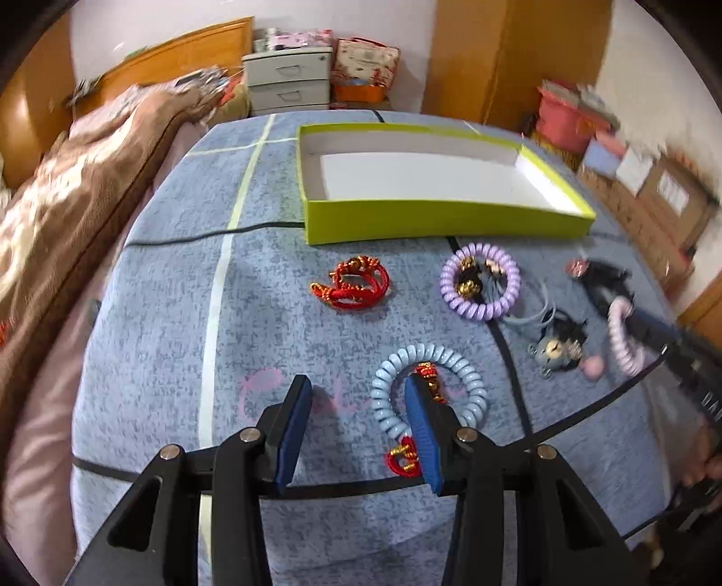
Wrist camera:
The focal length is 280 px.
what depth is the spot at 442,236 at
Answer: Approximately 18.8 cm.
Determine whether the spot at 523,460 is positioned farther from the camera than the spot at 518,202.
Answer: No.
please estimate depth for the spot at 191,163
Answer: Approximately 24.1 cm.
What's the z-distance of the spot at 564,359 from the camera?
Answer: Approximately 13.2 cm.
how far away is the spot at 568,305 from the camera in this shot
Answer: Approximately 16.4 cm.
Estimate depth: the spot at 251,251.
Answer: Approximately 16.7 cm.
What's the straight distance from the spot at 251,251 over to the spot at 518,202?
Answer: Approximately 24.7 cm.
